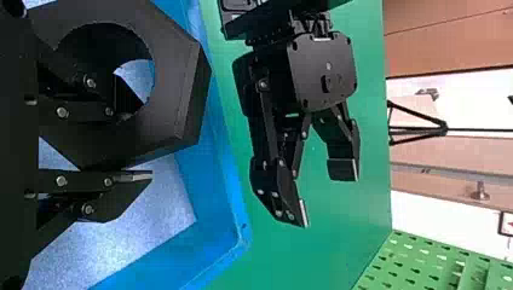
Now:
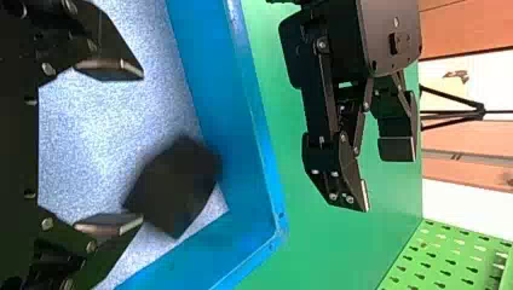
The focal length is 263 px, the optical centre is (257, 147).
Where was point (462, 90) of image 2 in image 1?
[432, 106]
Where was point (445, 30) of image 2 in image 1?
[416, 52]
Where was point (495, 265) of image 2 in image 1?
[454, 272]
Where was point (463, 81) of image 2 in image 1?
[434, 98]
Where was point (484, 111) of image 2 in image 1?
[446, 129]
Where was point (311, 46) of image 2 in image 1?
[254, 85]
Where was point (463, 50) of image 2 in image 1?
[432, 70]
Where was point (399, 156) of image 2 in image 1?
[343, 176]
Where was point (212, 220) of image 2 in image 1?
[179, 231]
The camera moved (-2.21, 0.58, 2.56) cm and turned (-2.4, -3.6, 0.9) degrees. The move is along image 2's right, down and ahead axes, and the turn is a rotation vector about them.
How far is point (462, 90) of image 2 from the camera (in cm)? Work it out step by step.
In image 1: (432, 106)
Lens distortion: small
Corrected for the turn = (432, 106) rotated by (2.4, 3.6, -0.9) degrees = (458, 89)
Shift in x = 458 - 462 = -4 px, too small to triangulate
Estimated depth ≈ 203.0 cm
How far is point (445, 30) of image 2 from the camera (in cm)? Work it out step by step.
In image 1: (416, 52)
Lens distortion: small
Corrected for the turn = (416, 52) rotated by (2.4, 3.6, -0.9) degrees = (441, 32)
Shift in x = 441 - 445 = -4 px, too small to triangulate
Estimated depth ≈ 202.6 cm
